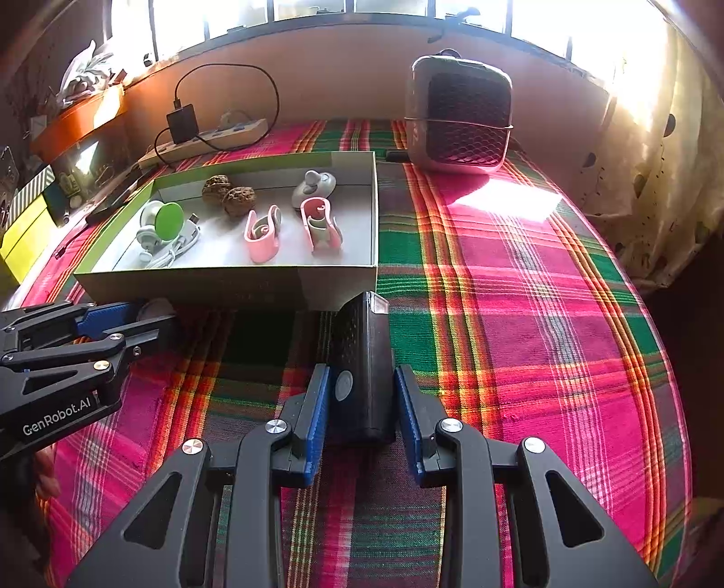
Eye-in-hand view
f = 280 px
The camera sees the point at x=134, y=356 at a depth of 9.8 centimeters.
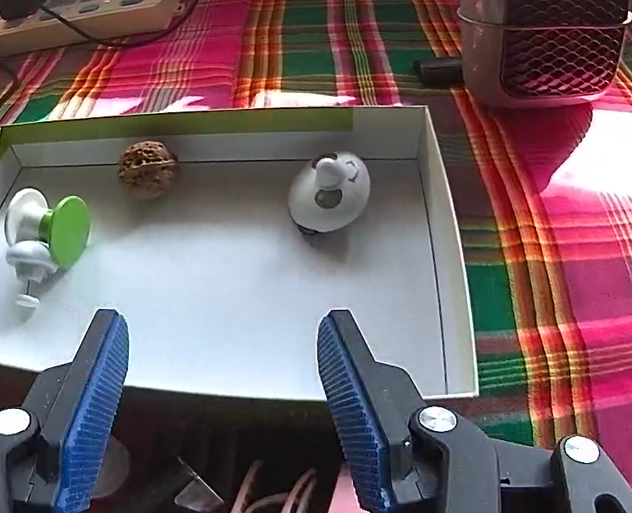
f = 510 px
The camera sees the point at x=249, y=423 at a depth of 17.3 centimeters.
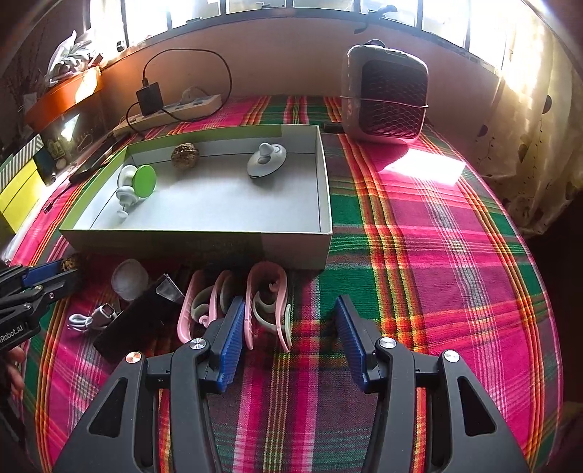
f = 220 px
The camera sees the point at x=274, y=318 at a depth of 11.1 centimeters.
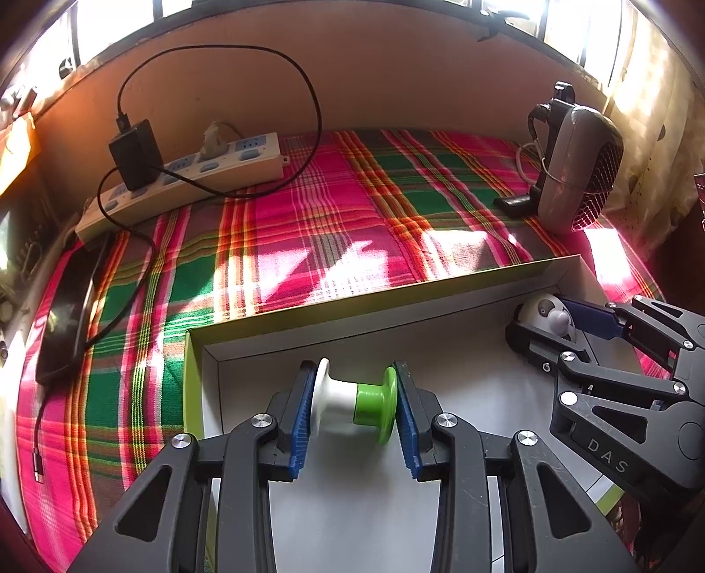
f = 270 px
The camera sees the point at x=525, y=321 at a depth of 13.5 centimeters.
